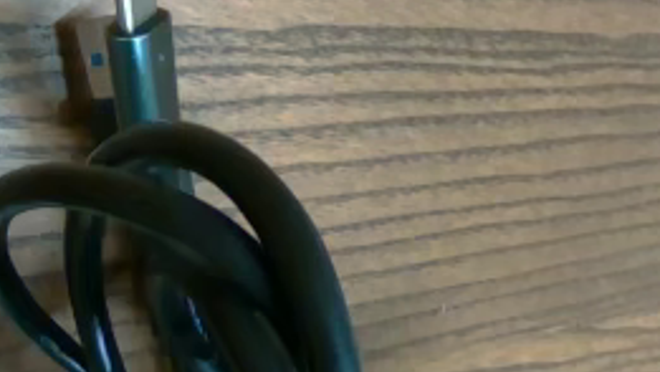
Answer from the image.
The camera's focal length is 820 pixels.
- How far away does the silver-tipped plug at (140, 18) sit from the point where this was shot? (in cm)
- 13.7 cm
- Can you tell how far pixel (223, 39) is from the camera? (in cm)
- 16.2 cm
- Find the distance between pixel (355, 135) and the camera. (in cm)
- 19.2 cm
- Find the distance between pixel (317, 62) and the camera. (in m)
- 0.180 m
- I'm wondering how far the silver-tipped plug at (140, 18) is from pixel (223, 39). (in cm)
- 2.7 cm
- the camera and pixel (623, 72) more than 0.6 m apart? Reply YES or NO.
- NO
